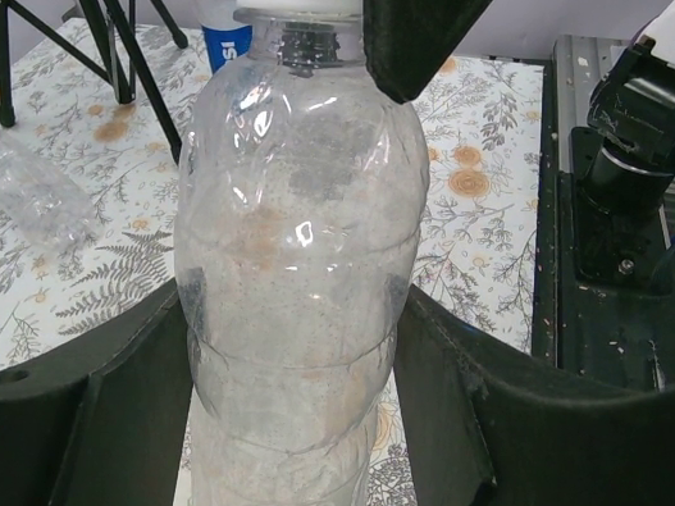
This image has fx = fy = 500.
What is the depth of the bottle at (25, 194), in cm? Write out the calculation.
Real span: about 7.1 cm
Endpoints: (7, 213), (54, 166)
Span in the image = sqrt((54 - 7)^2 + (213 - 166)^2) = 66 px
Distance = focal length * real span / span in the image = 500 * 7.1 / 66 = 53.8 cm
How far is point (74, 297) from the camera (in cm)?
43.1
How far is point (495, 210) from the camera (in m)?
0.464
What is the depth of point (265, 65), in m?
0.096
